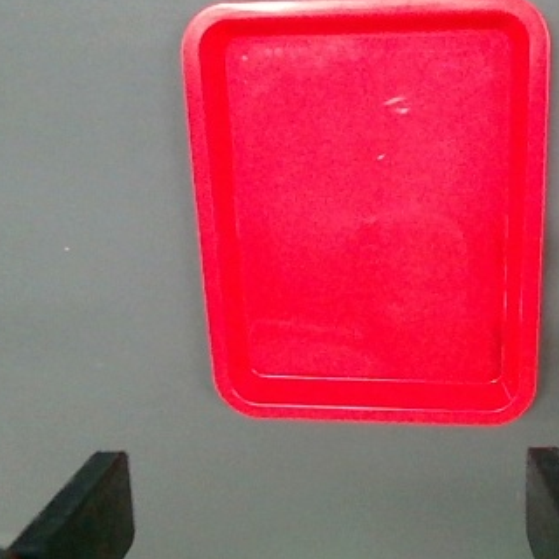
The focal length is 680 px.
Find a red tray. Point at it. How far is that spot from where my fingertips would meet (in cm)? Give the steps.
Where the fingertips would meet: at (331, 494), depth: about 16.4 cm
Red tray: at (371, 130), depth: about 52.1 cm
Forward = object depth - fingertip depth = 52.1 - 16.4 = 35.7 cm
Right of the fingertips: about 0.8 cm
Down from the fingertips: about -14.5 cm
Total distance = sqrt(forward^2 + right^2 + down^2) = sqrt(35.7^2 + 0.8^2 + (-14.5)^2) = 38.5 cm
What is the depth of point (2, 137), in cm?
55.8
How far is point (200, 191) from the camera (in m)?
0.53
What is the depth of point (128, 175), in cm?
55.5
